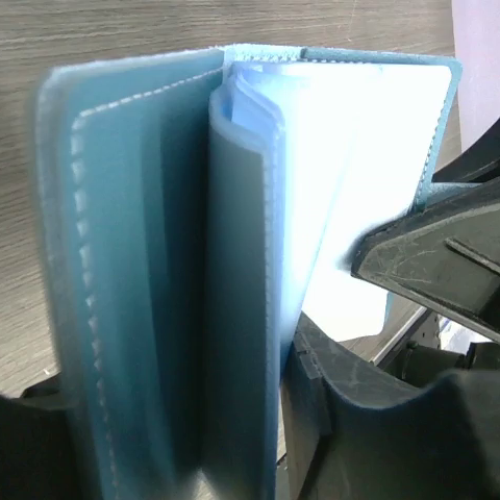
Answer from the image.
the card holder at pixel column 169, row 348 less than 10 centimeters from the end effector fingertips yes
